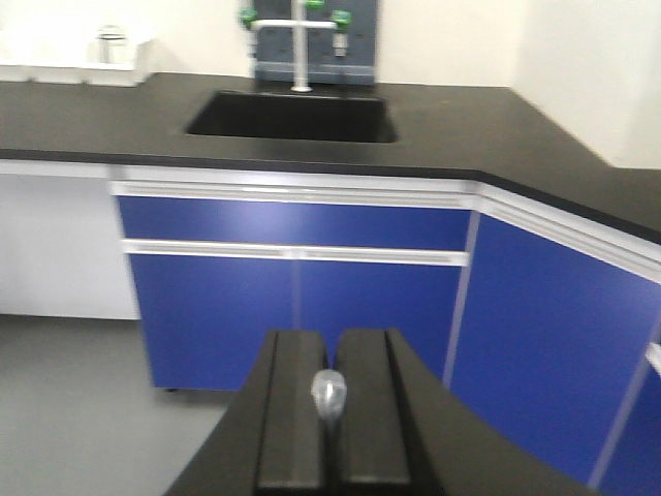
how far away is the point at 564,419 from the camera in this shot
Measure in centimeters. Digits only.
105.3
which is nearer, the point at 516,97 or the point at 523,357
point at 523,357
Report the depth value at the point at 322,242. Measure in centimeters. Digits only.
113.2
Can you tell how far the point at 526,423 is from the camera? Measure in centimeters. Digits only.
113.9
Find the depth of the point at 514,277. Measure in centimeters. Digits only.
105.1
